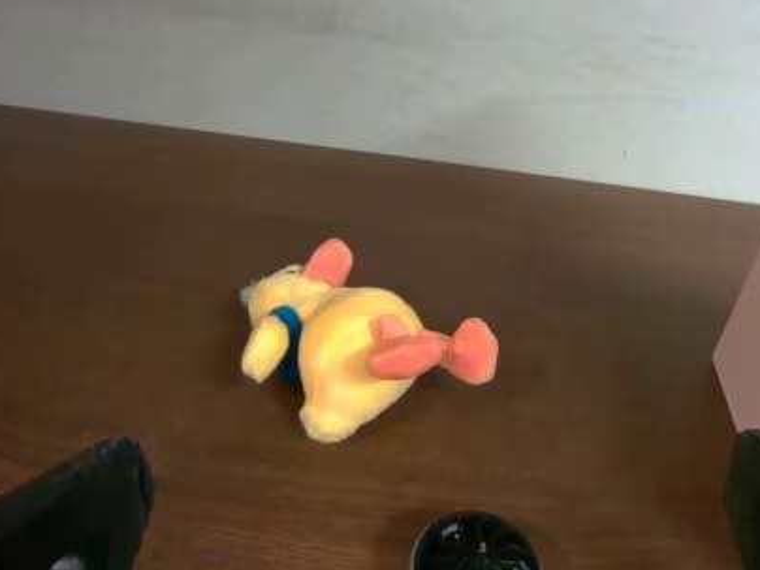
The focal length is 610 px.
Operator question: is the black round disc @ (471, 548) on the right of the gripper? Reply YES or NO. YES.
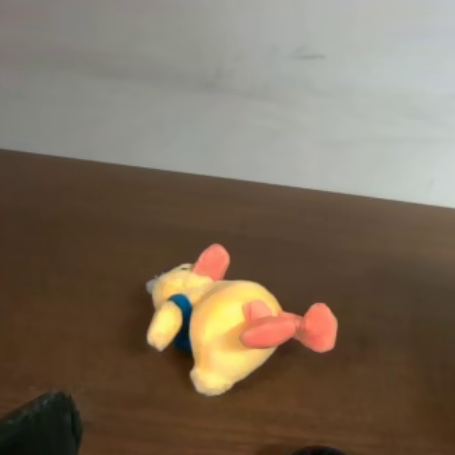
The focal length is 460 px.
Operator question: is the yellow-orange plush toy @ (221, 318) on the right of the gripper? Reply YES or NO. NO.
